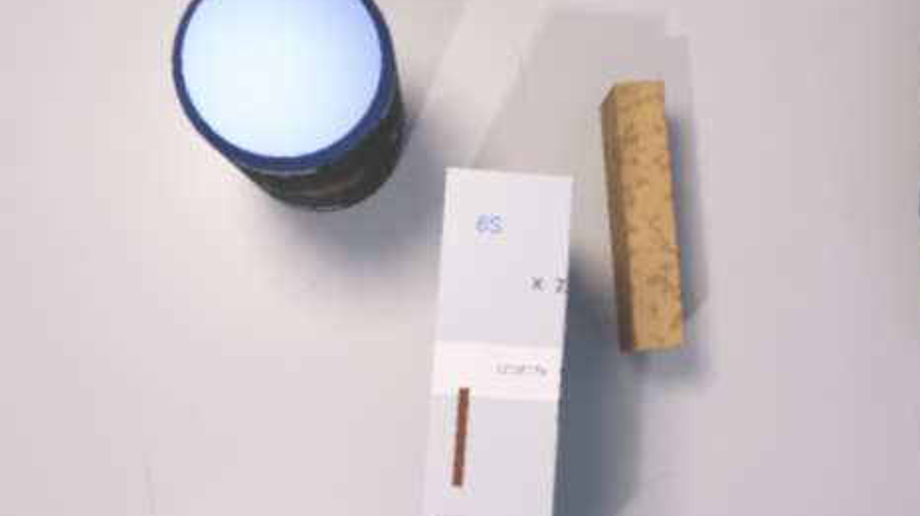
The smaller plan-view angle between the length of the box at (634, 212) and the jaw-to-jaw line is 86 deg.
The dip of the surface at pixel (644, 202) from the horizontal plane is 0 deg.
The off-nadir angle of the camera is 4 deg.
